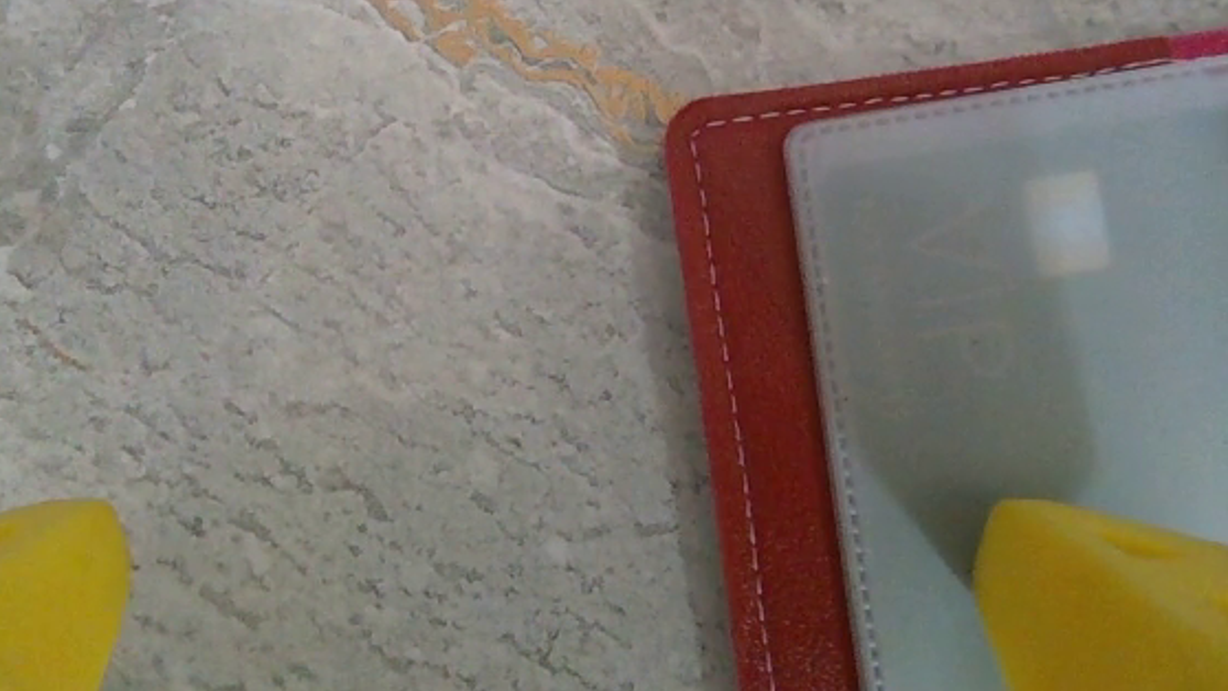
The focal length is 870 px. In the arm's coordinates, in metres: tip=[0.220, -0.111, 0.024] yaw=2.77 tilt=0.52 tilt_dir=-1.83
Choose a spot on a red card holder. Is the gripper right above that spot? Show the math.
Red card holder: pixel (797, 665)
Going straight down, the gripper lands at: (555, 519)
Error right in the image ≈ 0.029 m
Error up in the image ≈ -0.017 m
Image right, in the arm's axes = (cos(yaw), sin(yaw)) = (cos(2.77), sin(2.77)) = (-0.932, 0.363)
Image up, in the arm's axes = (-sin(yaw), cos(yaw)) = (-0.363, -0.932)
Move = error right * image right + error up * image up = 0.029 * (-0.932, 0.363) + (-0.017) * (-0.363, -0.932) = (-0.021, 0.026) m
Goal = tip + move = (0.220, -0.111) + (-0.021, 0.026) = (0.199, -0.085) m
Length of the move = sqrt((-0.021)^2 + 0.026^2) = 0.033 m
Lined up (within 0.02 m)? 0.033 >= 0.02, so no
